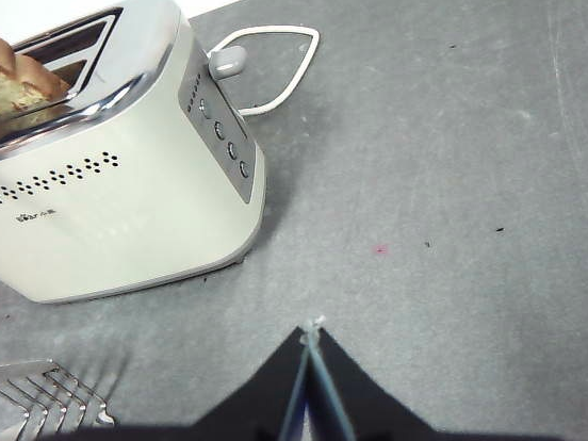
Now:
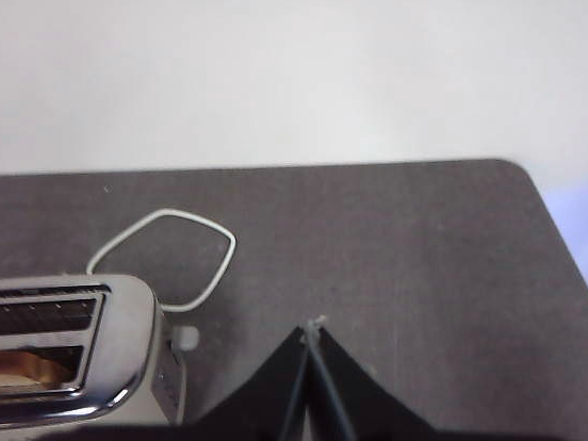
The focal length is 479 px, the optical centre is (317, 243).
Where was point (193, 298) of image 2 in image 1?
[273, 99]
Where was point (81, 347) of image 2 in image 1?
[85, 61]
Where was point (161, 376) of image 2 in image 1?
[200, 106]
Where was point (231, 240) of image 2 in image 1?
[314, 35]
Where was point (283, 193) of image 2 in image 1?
out of view
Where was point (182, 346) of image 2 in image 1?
[223, 68]
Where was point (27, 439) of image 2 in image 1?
[35, 179]
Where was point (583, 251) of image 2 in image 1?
out of view
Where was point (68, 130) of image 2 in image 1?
out of view
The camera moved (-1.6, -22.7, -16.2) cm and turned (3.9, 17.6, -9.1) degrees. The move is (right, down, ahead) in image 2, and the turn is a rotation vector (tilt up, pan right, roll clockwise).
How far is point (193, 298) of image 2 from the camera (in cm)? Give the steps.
Same point in image 1: (273, 99)
Lens distortion: small
Without the rotation = (273, 99) rotated by (-3.9, -17.6, 9.1) degrees = (141, 108)
Shift in y = 108 − 298 = -190 px
Pixels from centre = 108 − 243 = -135 px
Depth = (focal length × move down − pixels from centre × move ahead) / shift = (479 × (-22.7) − (-135) × (-16.2)) / (-190) = (-10873.3 − 2187) / (-190) = -13060.3 / (-190) = 68.7 cm
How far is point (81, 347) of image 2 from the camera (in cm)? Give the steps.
Same point in image 1: (85, 61)
Lens distortion: small
Without the rotation = (85, 61) rotated by (-3.9, -17.6, 9.1) degrees = (-85, 9)
Shift in y = 9 − 347 = -338 px
Pixels from centre = 9 − 243 = -234 px
Depth = (focal length × move down − pixels from centre × move ahead) / shift = (479 × (-22.7) − (-234) × (-16.2)) / (-338) = (-10873.3 − 3790.8) / (-338) = -14664.1 / (-338) = 43.4 cm
